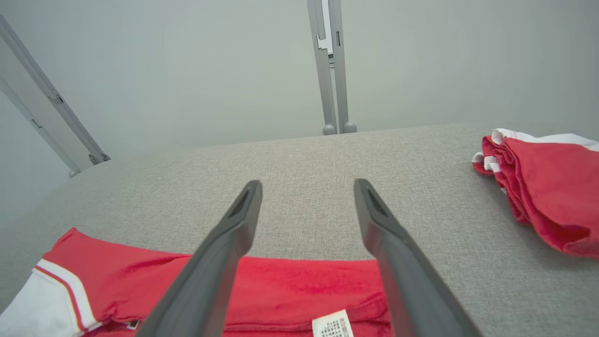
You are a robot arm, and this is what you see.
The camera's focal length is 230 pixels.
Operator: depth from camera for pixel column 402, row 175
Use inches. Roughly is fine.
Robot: about 12 in
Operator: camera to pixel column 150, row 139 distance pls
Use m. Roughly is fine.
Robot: about 0.91 m
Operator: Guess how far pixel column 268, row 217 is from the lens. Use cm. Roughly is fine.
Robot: about 28 cm
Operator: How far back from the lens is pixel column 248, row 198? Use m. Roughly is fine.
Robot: about 0.09 m
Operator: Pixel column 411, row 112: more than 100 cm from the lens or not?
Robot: no
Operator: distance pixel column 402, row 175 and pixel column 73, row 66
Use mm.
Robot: about 1086 mm
